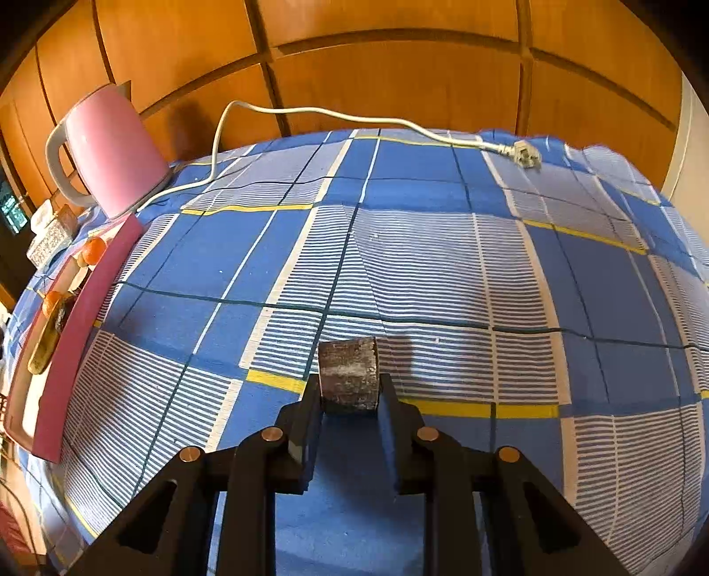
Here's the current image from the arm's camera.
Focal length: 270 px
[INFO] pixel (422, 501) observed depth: 8.9 cm.
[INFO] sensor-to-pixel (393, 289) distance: 16.0 cm.
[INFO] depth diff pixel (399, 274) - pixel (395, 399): 6.9 cm.
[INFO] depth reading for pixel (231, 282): 18.3 cm.
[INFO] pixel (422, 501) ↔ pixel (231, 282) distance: 17.8 cm.
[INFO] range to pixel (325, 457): 10.6 cm.
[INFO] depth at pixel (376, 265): 17.3 cm.
